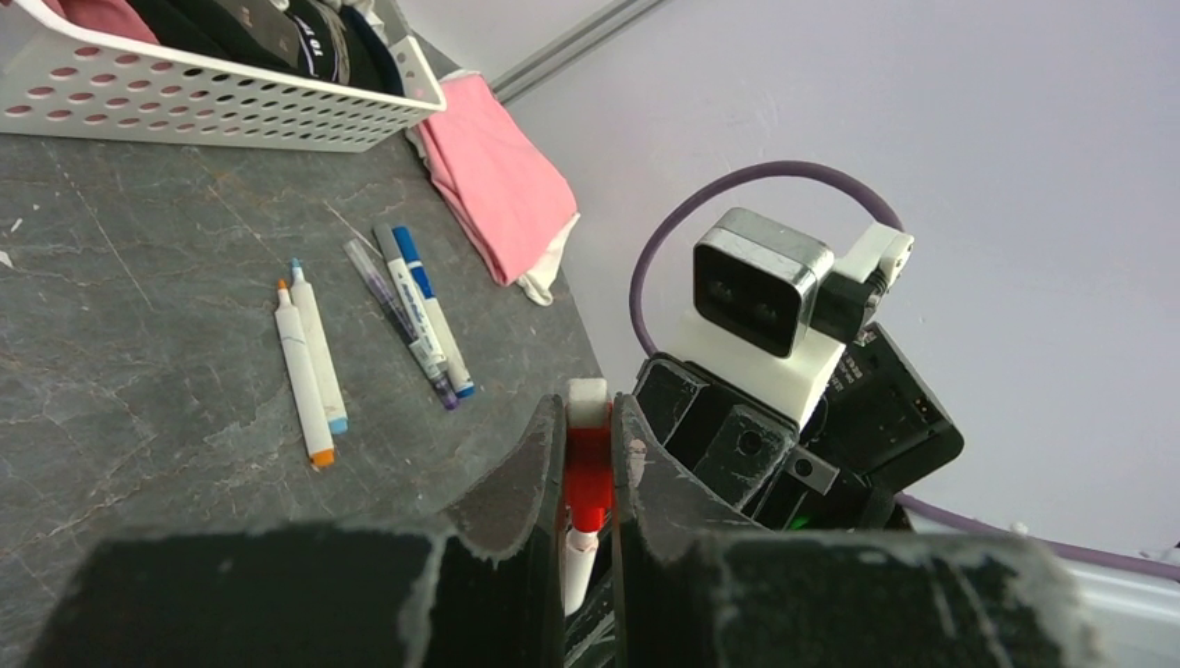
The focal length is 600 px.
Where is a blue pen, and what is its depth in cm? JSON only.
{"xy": [457, 369], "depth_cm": 46.0}
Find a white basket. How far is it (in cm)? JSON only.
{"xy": [92, 84], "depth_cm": 24.5}
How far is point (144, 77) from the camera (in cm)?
25.4
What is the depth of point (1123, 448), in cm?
59.8
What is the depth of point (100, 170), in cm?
28.6
